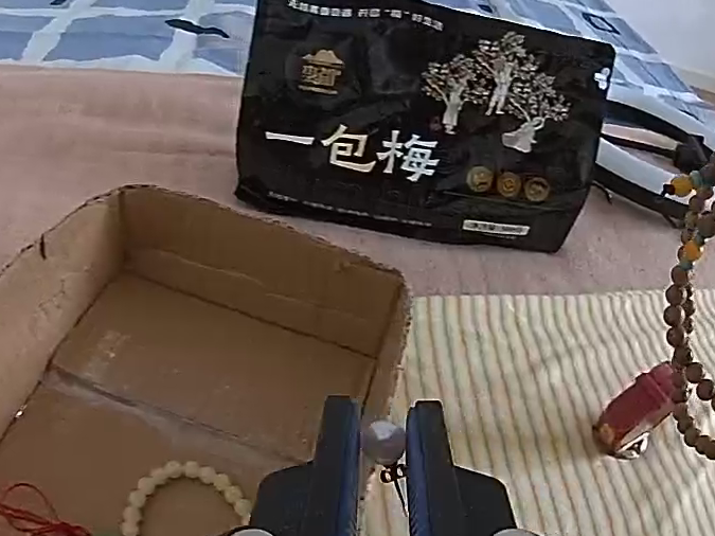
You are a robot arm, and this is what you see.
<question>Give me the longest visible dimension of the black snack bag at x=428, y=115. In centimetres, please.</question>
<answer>23.4 cm</answer>
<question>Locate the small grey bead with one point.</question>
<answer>x=385, y=438</answer>
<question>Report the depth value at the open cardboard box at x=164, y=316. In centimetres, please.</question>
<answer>33.4 cm</answer>
